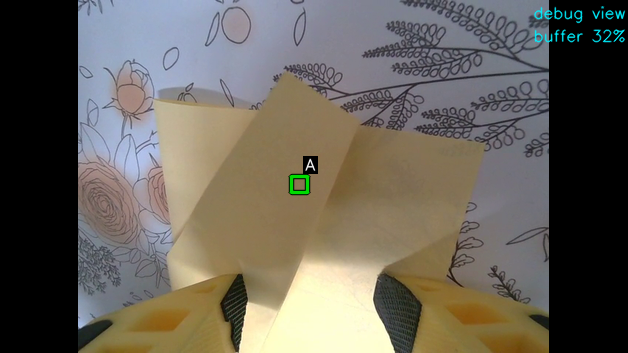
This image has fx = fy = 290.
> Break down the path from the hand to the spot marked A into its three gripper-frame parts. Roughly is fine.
1 centimetre left; 3 centimetres up; 1 centimetre forward
